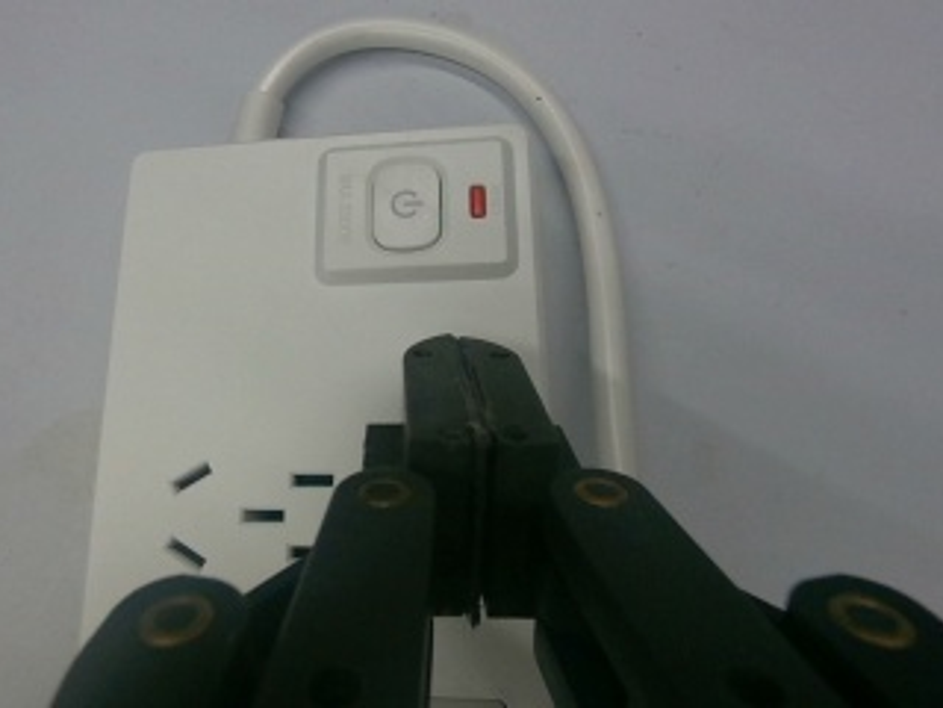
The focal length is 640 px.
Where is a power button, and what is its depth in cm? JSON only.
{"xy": [402, 207], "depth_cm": 12.4}
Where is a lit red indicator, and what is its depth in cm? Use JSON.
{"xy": [478, 196], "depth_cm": 12.3}
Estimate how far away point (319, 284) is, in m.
0.125
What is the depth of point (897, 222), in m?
0.135
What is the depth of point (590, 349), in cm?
12.9
